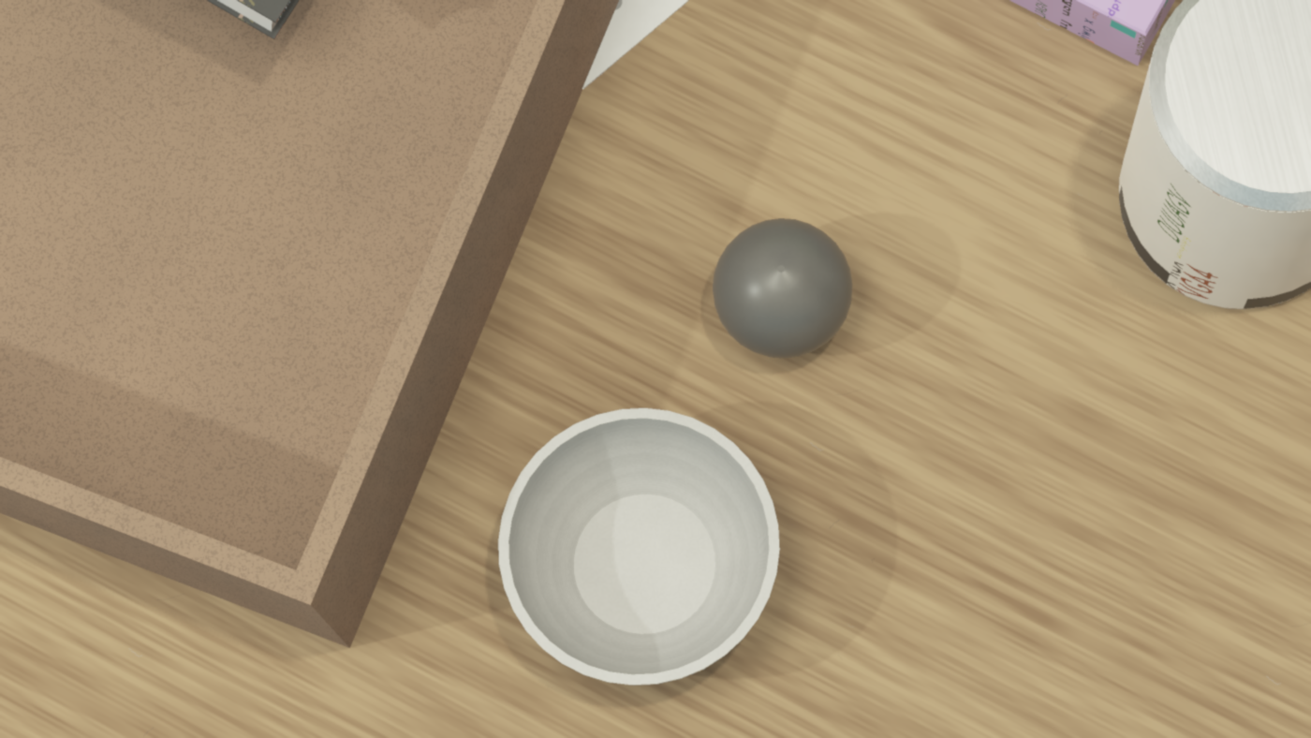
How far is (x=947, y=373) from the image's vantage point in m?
0.98

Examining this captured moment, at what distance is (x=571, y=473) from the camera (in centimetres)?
96.7

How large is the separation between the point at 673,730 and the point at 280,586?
13.5cm

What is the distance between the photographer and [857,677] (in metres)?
0.96

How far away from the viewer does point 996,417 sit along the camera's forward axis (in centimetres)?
98.0

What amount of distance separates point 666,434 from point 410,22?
0.17 meters

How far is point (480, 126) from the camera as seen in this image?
1.01 meters

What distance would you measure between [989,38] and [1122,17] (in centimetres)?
4.9

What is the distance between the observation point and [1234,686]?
95.6cm

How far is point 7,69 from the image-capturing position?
1024mm

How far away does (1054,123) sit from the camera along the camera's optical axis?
3.290 ft

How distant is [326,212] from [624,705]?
0.602ft

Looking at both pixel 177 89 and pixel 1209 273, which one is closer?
pixel 1209 273

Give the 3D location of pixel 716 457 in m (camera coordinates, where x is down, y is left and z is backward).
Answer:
(0.027, -0.018, -0.958)

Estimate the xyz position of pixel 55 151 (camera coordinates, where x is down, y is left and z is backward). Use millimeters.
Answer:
(-70, 192, -1016)
